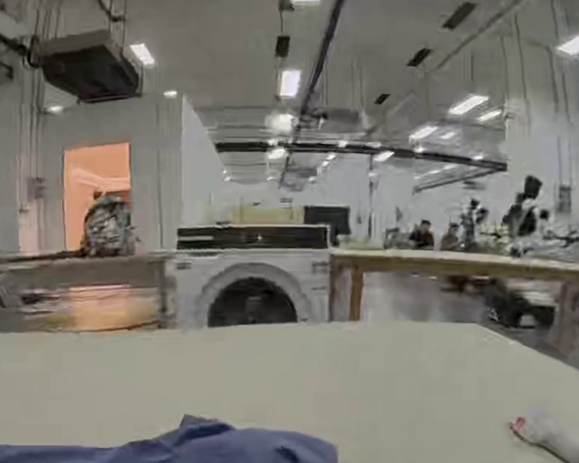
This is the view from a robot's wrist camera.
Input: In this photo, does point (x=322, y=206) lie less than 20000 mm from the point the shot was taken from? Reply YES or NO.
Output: YES
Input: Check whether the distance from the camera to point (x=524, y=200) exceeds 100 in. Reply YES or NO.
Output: YES
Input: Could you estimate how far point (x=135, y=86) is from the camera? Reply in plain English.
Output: The z-distance from the camera to point (x=135, y=86) is 631.5 cm.
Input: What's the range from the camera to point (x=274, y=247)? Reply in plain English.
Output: The camera sees point (x=274, y=247) at a depth of 160.1 cm.
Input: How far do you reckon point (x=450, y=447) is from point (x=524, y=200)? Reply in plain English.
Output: The real-world distance between point (x=450, y=447) and point (x=524, y=200) is approximately 433.8 cm.
